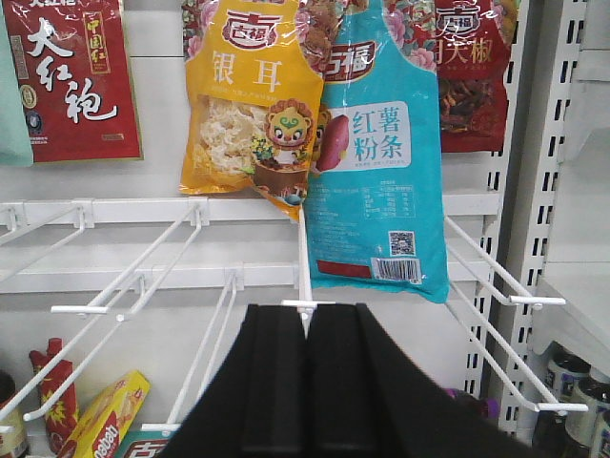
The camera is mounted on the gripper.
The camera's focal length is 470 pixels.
Input: Roughly how far is the teal pouch at (380, 152) from the orange pouch at (251, 99) in the actual scene? Use centimetres.
Output: The distance from the teal pouch at (380, 152) to the orange pouch at (251, 99) is 15.8 centimetres.
Input: Depth difference? the yellow box at (105, 410) vs. the orange pouch at (251, 99). Use centimetres.
Output: Along the viewing axis, the yellow box at (105, 410) lies beyond the orange pouch at (251, 99) by 11.7 centimetres.
Input: Judging from the image, how far is the spot at pixel (76, 91) from the yellow box at (105, 410)? Use centimetres.
Output: The vector from the spot at pixel (76, 91) to the yellow box at (105, 410) has a length of 42.4 centimetres.
